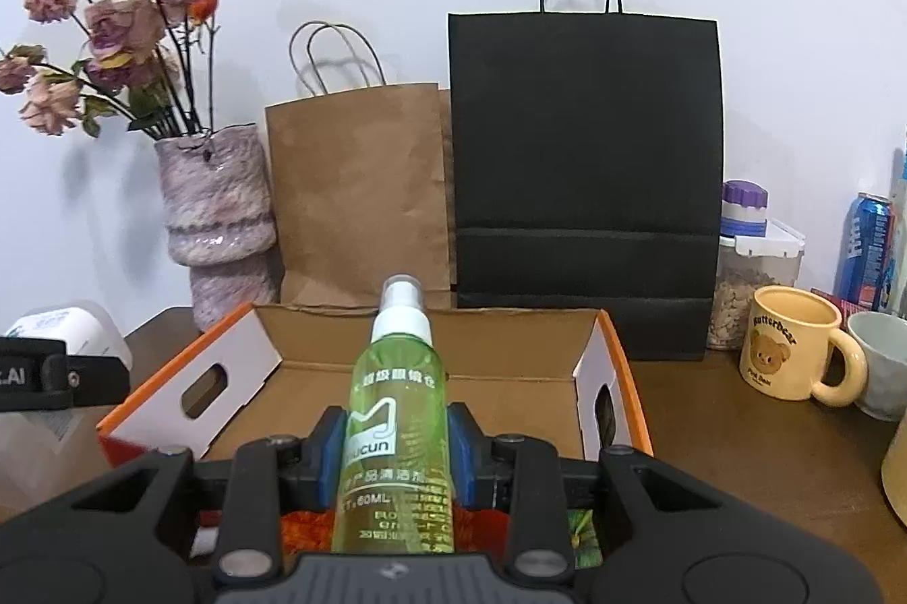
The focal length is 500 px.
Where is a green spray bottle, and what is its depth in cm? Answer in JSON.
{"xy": [392, 506], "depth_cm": 10.3}
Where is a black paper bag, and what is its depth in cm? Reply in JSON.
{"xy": [587, 123], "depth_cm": 40.0}
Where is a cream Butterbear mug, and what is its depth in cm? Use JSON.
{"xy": [793, 333], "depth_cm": 33.0}
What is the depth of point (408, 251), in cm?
52.4
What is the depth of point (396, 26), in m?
0.510
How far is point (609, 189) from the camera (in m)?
0.413
